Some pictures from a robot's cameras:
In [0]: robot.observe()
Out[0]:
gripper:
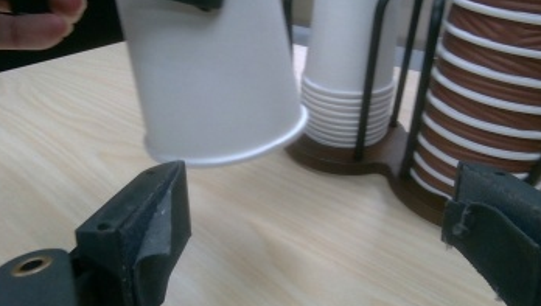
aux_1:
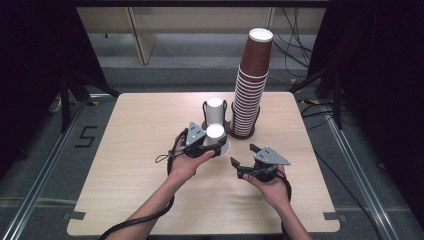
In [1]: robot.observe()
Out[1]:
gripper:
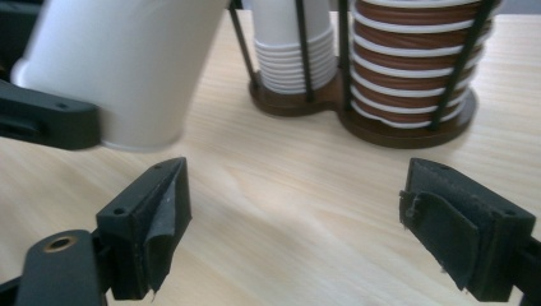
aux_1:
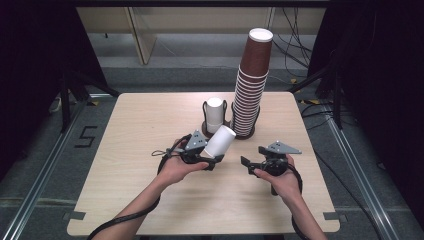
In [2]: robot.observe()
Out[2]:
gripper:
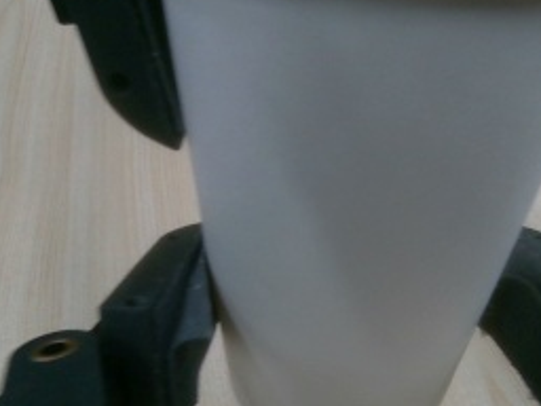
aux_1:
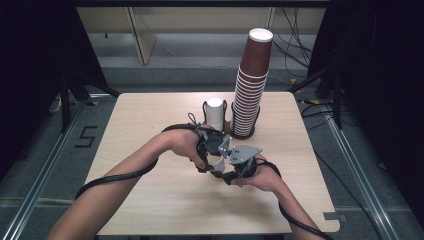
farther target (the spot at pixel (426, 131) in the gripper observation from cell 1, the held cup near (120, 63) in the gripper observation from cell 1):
the spot at pixel (426, 131) in the gripper observation from cell 1
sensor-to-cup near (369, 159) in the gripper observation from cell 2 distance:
5 centimetres
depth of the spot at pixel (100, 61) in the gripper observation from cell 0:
48 centimetres
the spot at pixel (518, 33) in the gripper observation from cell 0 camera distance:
15 centimetres
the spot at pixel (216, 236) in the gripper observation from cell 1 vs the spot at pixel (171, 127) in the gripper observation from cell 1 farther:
the spot at pixel (216, 236) in the gripper observation from cell 1
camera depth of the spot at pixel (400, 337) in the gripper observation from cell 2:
7 centimetres
